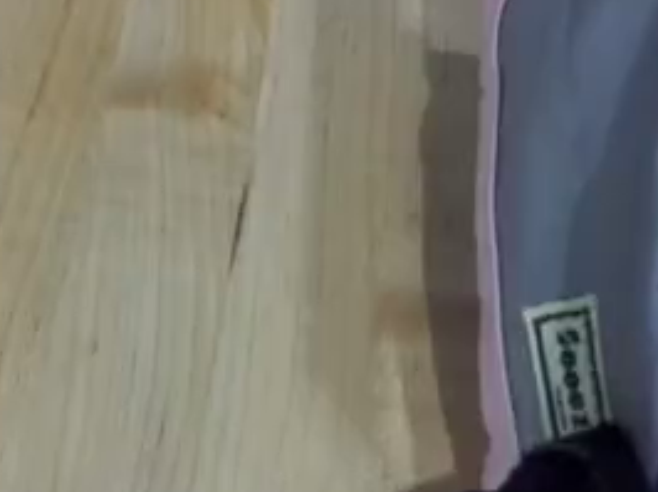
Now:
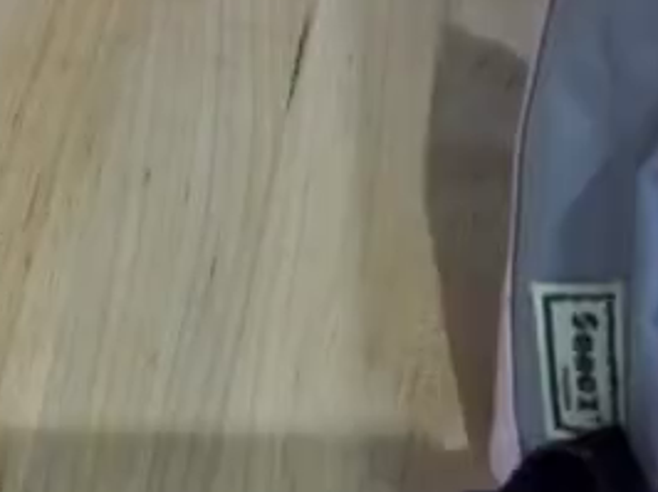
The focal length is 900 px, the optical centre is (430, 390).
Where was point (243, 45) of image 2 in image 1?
[185, 215]
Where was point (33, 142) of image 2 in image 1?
out of view
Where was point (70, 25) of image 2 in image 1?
[17, 207]
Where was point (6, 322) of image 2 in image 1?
out of view
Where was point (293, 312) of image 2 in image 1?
[242, 467]
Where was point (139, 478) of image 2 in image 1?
out of view
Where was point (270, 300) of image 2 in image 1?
[219, 457]
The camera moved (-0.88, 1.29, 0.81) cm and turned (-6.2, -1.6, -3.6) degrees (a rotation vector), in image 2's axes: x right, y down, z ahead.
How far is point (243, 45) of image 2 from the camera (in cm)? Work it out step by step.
Same point in image 1: (185, 215)
Lens distortion: small
Corrected for the turn = (185, 215) rotated by (6.2, 1.6, 3.6) degrees = (220, 98)
Disparity in y = 98 − 45 = 53 px
Pixels from centre = 98 − 390 = -292 px
Depth = (focal length × move down − pixels from centre × move ahead) / disparity = (900 × 1.29 − (-292) × 0.81) / 53 = (1161 − (-236.52)) / 53 = 1397.52 / 53 = 26.4 cm
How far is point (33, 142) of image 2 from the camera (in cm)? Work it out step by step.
Same point in image 1: out of view, so can't triangulate
Depth by eye ≈ 24.4 cm
